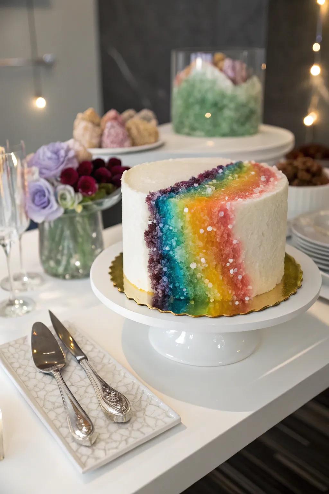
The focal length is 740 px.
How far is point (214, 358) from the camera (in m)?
1.000
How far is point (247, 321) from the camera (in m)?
0.924
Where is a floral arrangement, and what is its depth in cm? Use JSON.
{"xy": [67, 179], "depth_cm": 116.6}
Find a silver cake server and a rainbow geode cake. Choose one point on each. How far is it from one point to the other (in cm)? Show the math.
Silver cake server: pixel (54, 366), depth ≈ 97.2 cm
Rainbow geode cake: pixel (204, 229), depth ≈ 94.5 cm
Difference in the image plane ≈ 26.7 cm
Depth difference = 97.2 - 94.5 = 2.7 cm
Straight-line distance = sqrt(difference in the image plane^2 + depth difference^2) = sqrt(26.7^2 + 2.7^2) = 26.8 cm
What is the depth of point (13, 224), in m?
1.130
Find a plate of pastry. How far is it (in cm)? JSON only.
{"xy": [117, 131], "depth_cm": 157.5}
